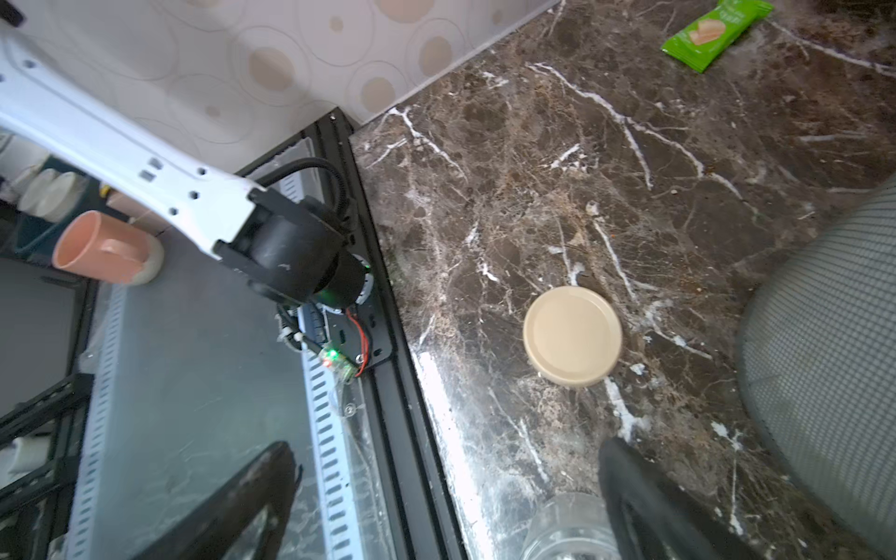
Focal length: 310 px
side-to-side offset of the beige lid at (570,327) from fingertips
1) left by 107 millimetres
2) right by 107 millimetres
2

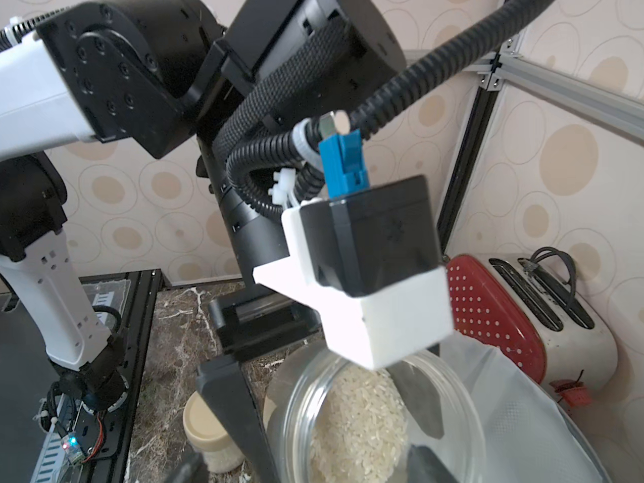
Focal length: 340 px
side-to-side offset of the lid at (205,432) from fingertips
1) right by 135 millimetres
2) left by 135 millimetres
2

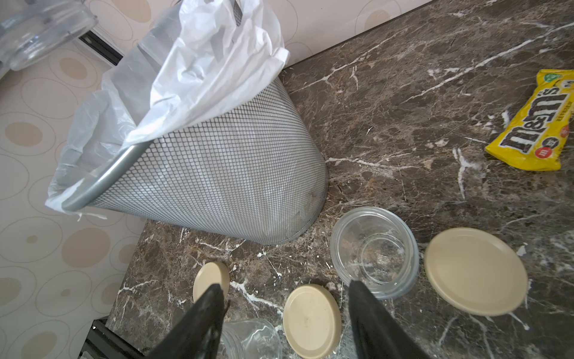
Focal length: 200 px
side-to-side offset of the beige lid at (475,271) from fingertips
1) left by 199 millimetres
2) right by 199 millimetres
2

